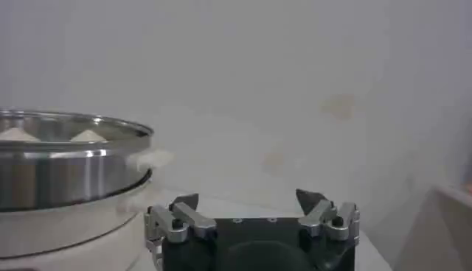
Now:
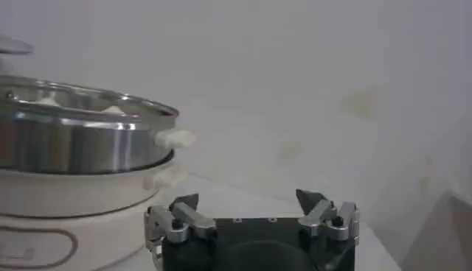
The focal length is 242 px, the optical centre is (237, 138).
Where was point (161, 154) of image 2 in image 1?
[137, 176]
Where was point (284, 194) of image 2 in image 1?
[274, 202]
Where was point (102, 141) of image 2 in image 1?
[70, 171]
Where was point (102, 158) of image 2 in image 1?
[73, 188]
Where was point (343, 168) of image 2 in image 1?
[330, 171]
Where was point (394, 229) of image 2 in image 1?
[386, 228]
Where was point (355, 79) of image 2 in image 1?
[334, 83]
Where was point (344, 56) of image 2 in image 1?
[321, 61]
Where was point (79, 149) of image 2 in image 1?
[46, 182]
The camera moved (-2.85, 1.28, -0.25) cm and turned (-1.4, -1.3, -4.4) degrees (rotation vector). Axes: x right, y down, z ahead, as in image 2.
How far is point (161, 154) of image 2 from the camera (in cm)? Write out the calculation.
In image 1: (137, 176)
Lens distortion: small
Corrected for the turn = (137, 176) rotated by (1.4, 1.3, 4.4) degrees = (141, 162)
Shift in x = 141 - 161 = -20 px
Pixels from centre = 141 - 237 = -96 px
Depth = (focal length * move right - pixels from centre * move ahead) / shift = (242 * (-2.85) - (-96) * (-0.25)) / (-20) = (-689.7 - 24) / (-20) = -713.7 / (-20) = 35.7 cm
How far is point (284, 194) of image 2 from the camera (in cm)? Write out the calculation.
In image 1: (274, 202)
Lens distortion: small
Corrected for the turn = (274, 202) rotated by (1.4, 1.3, 4.4) degrees = (275, 199)
Shift in x = 275 - 284 = -9 px, too small to triangulate
Depth by eye ~ 70.7 cm
